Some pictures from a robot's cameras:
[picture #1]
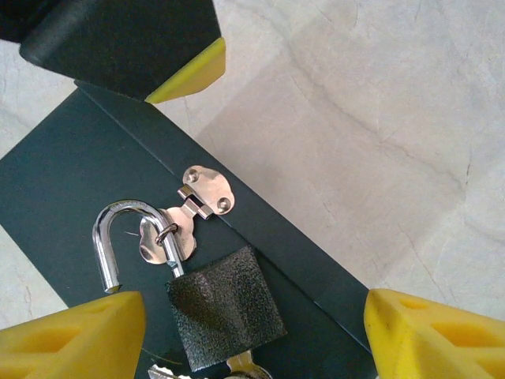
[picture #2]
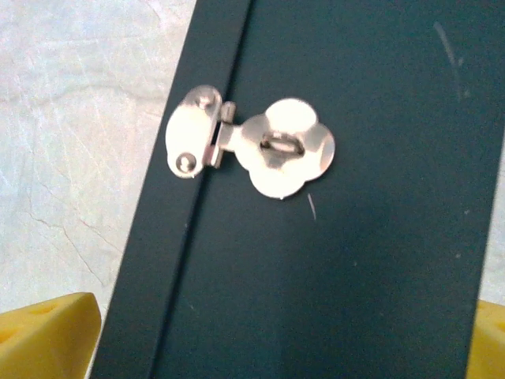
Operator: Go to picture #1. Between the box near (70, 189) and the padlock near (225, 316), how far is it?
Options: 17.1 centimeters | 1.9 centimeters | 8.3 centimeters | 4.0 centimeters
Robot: 8.3 centimeters
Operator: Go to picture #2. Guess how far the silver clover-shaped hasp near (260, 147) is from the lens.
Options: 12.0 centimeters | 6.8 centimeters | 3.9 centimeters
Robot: 6.8 centimeters
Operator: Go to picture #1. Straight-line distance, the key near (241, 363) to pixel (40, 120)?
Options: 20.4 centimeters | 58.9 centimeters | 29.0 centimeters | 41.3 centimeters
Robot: 29.0 centimeters
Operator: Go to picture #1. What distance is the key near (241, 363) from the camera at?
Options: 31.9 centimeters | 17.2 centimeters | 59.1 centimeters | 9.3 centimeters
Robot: 9.3 centimeters
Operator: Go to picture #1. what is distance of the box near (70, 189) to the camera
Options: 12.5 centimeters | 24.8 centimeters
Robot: 12.5 centimeters
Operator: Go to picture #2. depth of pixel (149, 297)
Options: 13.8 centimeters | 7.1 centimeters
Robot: 7.1 centimeters
